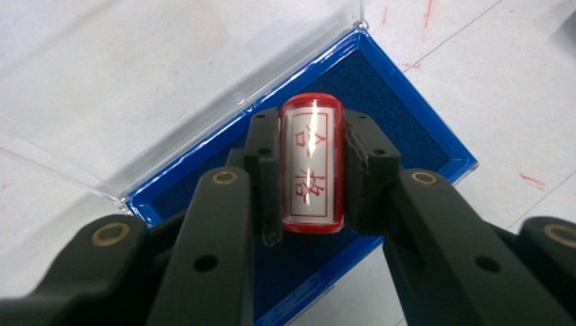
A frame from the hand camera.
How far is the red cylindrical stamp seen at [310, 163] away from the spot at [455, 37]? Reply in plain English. I'd say 120mm.
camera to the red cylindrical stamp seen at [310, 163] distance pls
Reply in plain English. Maybe 100mm.
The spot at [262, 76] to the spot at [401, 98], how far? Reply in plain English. My estimate is 68mm.
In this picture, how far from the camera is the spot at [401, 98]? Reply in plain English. Looks like 135mm.
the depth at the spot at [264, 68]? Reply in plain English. 150mm from the camera.
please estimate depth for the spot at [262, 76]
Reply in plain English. Approximately 150mm.
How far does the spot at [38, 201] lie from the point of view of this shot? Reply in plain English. Its depth is about 139mm.
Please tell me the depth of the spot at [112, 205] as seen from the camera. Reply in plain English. Around 140mm.
